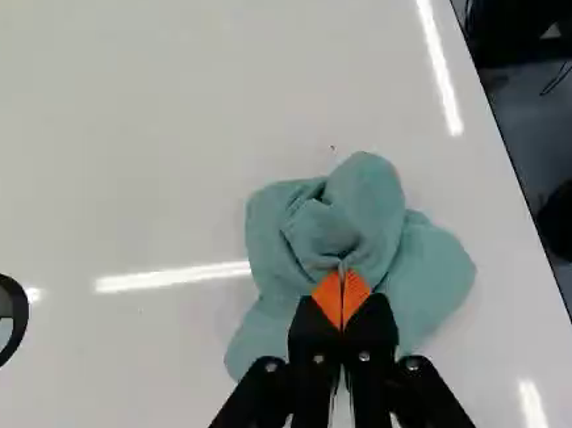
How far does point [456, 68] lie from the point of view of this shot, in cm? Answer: It's 32.4cm away.
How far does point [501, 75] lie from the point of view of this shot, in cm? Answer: It's 118.0cm away.
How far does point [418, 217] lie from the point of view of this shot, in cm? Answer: It's 26.6cm away.
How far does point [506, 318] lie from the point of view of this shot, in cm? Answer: It's 23.1cm away.
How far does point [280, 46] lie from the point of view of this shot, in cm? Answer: It's 36.5cm away.
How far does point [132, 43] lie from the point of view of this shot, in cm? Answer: It's 39.3cm away.
